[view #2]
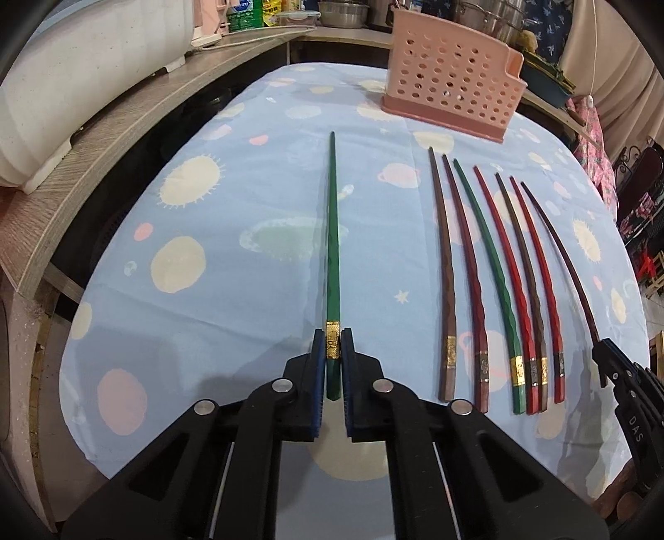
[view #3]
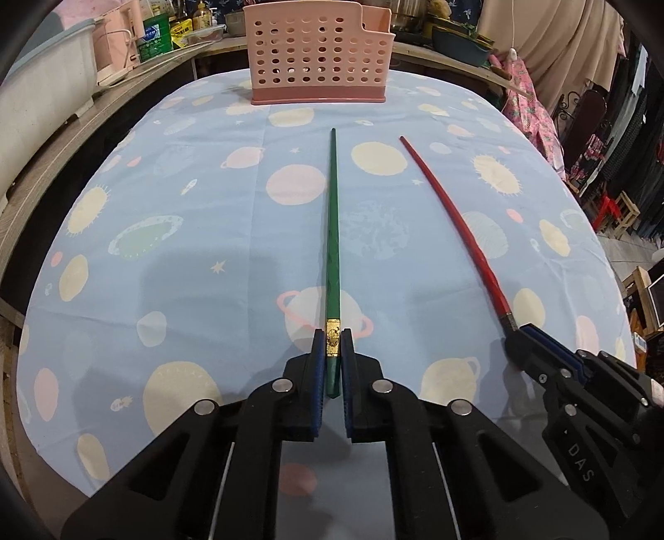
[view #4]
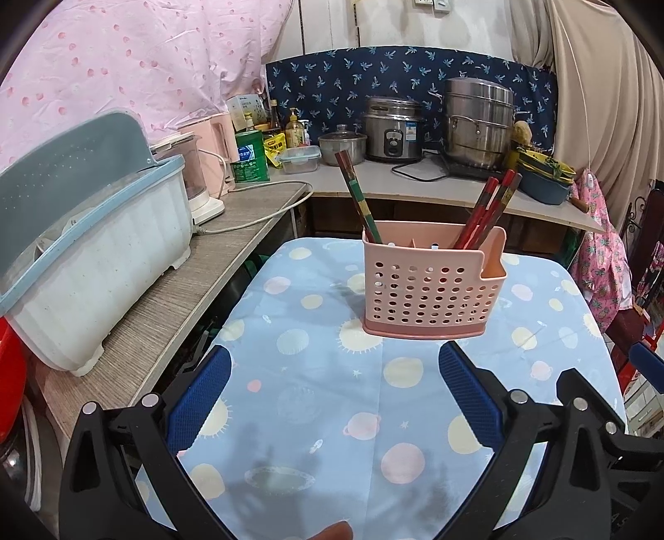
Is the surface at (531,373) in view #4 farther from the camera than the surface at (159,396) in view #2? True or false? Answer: True
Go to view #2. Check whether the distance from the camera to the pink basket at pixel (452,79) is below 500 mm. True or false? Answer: True
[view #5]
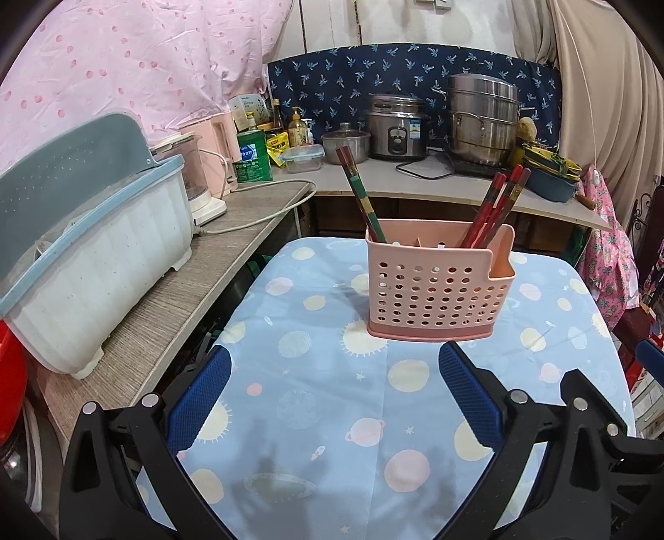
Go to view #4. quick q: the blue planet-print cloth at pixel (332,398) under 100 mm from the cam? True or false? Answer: False
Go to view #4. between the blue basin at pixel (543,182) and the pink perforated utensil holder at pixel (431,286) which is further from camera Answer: The blue basin
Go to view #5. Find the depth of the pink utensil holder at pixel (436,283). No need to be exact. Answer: 264 mm
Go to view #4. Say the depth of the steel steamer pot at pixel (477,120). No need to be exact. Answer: 631 mm
